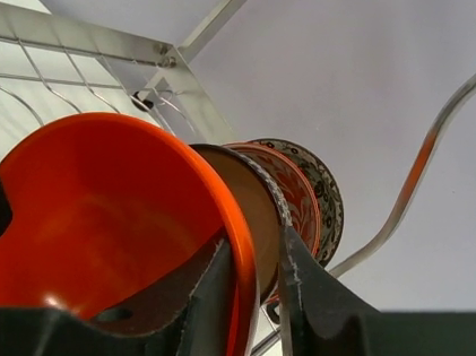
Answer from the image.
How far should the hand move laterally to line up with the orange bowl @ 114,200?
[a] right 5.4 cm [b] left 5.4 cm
b
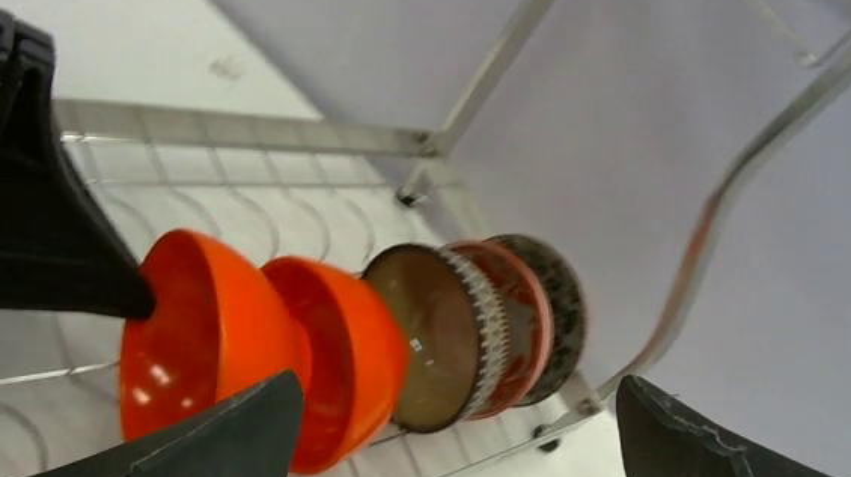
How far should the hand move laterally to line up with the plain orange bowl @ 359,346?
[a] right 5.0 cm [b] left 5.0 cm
b
